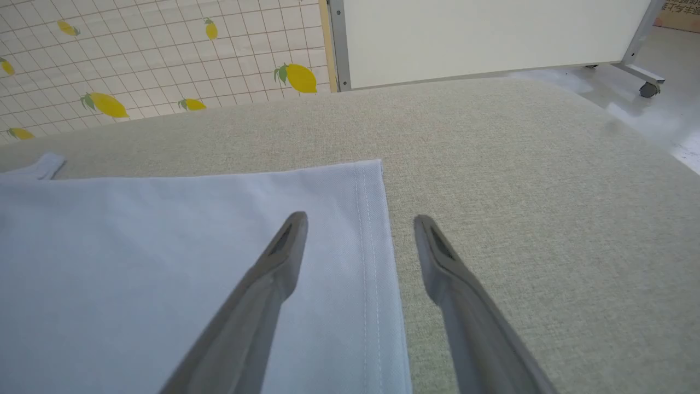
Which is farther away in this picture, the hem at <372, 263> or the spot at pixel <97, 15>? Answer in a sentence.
The spot at pixel <97, 15> is further away.

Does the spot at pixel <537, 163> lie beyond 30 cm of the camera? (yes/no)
no

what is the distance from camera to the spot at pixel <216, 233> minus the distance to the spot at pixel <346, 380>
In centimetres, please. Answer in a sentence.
It's 6 cm farther away.

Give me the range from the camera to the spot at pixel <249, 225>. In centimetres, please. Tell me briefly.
About 18 cm.

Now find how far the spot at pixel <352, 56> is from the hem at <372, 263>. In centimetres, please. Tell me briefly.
Roughly 95 cm.

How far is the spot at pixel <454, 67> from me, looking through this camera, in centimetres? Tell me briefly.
101 cm.

